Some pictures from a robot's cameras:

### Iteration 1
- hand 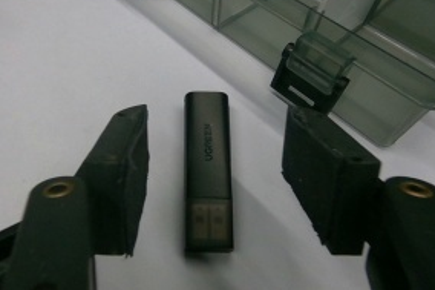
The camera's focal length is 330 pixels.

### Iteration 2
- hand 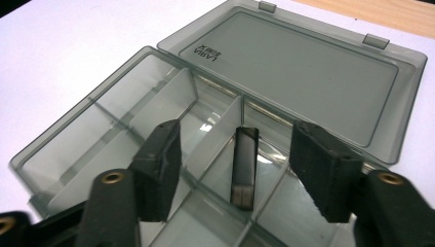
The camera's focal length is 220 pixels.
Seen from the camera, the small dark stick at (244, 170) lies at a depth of 156 mm.
